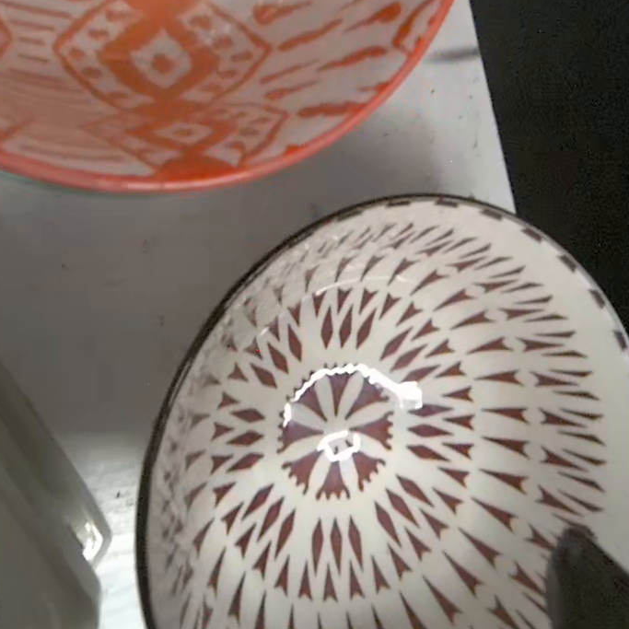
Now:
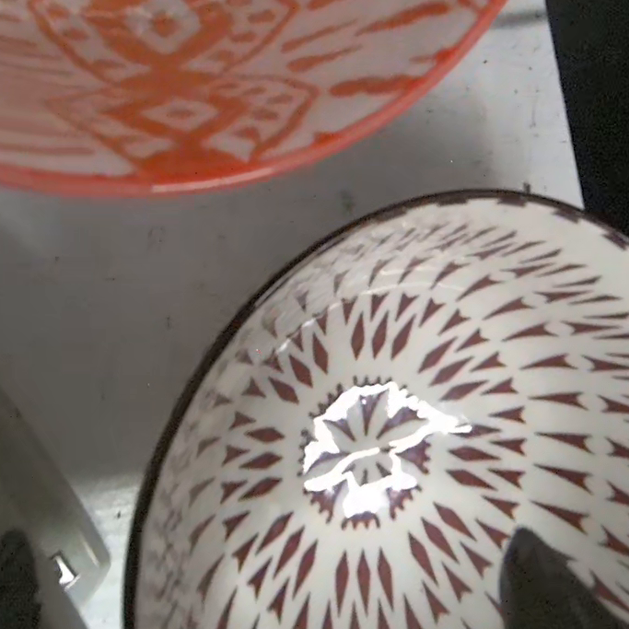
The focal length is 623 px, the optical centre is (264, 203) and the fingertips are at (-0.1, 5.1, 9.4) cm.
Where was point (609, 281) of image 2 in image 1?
[531, 270]
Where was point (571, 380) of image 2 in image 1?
[508, 361]
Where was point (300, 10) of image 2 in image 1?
[273, 51]
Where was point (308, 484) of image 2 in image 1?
[286, 460]
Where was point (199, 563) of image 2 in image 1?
[193, 522]
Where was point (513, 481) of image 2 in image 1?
[464, 452]
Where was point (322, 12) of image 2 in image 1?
[290, 53]
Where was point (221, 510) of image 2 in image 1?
[211, 480]
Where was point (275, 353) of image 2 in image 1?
[255, 341]
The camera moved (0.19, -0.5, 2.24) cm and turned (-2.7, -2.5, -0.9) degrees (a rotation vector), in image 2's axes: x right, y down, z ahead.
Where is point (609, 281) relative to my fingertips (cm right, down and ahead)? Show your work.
In image 1: (531, 270)
Lens distortion: small
Corrected for the turn = (531, 270) rotated by (2.7, 2.5, 0.9) degrees = (562, 246)
Shift in x = 562 - 609 = -47 px
Pixels from centre = 562 - 264 = 298 px
Depth = (focal length · move right - pixels from centre · move ahead) / shift = (623 · 0.19 - 298 · 2.24) / (-47) = (118.37 - 667.52) / (-47) = -549.15 / (-47) = 11.7 cm
Right of the camera = (x - centre x) · depth / focal length = (609 - 264) · 11.7 / 623 = 6.5 cm
Down from the camera = (y - centre y) · depth / focal length = (281 - 203) · 11.7 / 623 = 1.5 cm
Offset = (right, down, depth) - fingertips = (6.5, 1.5, 11.7) - (-0.1, 5.1, 9.4) = (6.6, -3.6, 2.3) cm
Would closing now pinch that exact spot? no
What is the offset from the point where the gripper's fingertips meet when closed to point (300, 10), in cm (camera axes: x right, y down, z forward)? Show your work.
In image 1: (273, 51)
Lens distortion: small
Corrected for the turn = (273, 51) rotated by (2.7, 2.5, 0.9) degrees = (303, 20)
Shift in y = 20 - 10 = 10 px
Pixels from centre = 20 - 203 = -183 px
Depth = (focal length · move down - pixels from centre · move ahead) / shift = (623 · (-0.5) - (-183) · 2.24) / 10 = (-311.5 - (-409.92)) / 10 = 98.42 / 10 = 9.8 cm
Right of the camera ≈ 0.6 cm
Down from the camera ≈ -2.8 cm
Offset = (right, down, depth) - fingertips = (0.6, -2.8, 9.8) - (-0.1, 5.1, 9.4) = (0.7, -7.9, 0.4) cm
Would closing now pinch that exact spot? no
